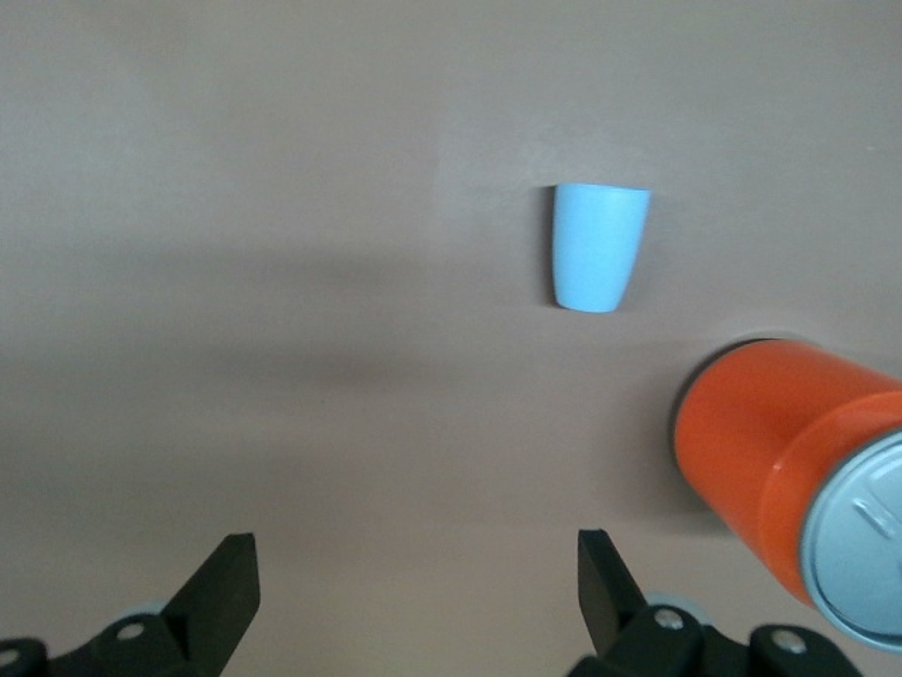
**Question:** What three-part shift, in the hand's frame, reaches the cup seen at column 599, row 219?
**Answer:** Right: 0.132 m, up: 0.125 m and forward: 0.294 m.

**Question:** Lateral shift needed to align the end effector with the grey pull-tab lid?
**Answer:** Right: 0.269 m.

**Question:** Horizontal alignment with the can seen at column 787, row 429 requires moving which way, left or right?
**Answer:** Right.

**Question:** Does the TCP fall short of the grey pull-tab lid after 0.3 m along its heading?
**Answer:** No.

